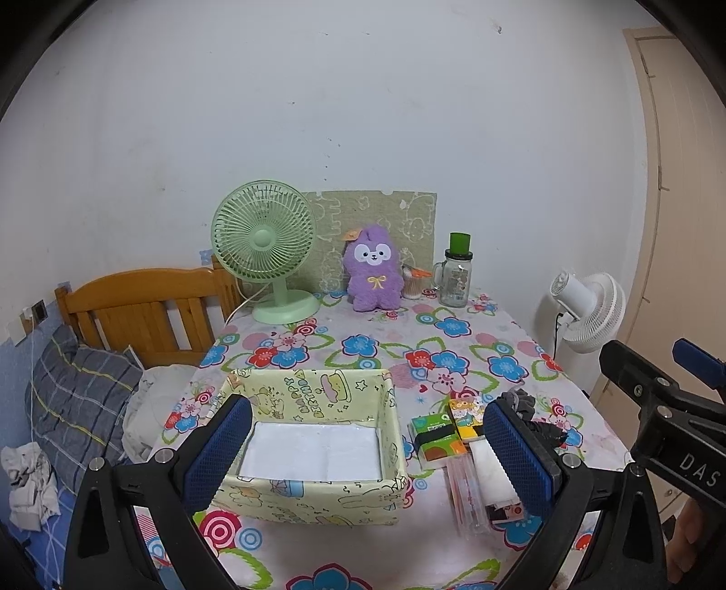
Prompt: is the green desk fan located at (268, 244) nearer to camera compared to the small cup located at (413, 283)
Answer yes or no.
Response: yes

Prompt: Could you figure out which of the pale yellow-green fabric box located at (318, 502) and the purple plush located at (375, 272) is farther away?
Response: the purple plush

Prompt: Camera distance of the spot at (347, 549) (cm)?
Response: 21.0cm

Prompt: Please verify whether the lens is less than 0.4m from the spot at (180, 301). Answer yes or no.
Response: no

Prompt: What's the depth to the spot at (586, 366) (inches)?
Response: 43.9in

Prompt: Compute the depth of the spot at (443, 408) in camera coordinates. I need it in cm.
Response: 39.7cm

